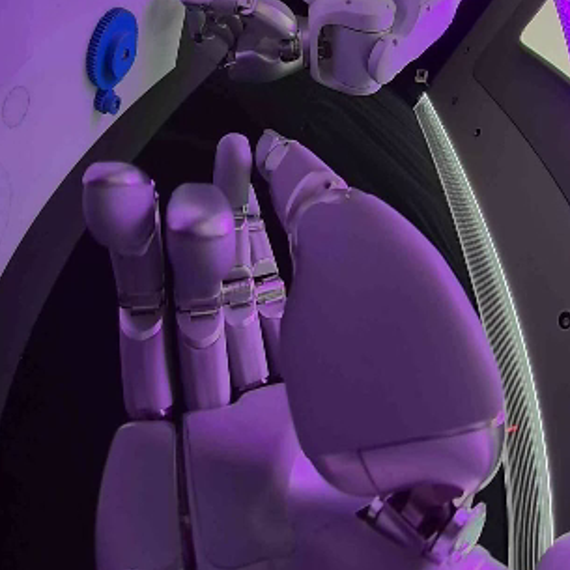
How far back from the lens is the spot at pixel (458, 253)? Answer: I'd say 4.5 feet.
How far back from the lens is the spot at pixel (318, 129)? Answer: I'd say 3.8 feet.
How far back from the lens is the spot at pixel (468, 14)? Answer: I'd say 5.4 feet.
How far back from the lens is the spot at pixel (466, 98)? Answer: I'd say 5.6 feet.
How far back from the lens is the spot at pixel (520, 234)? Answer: I'd say 3.5 feet.
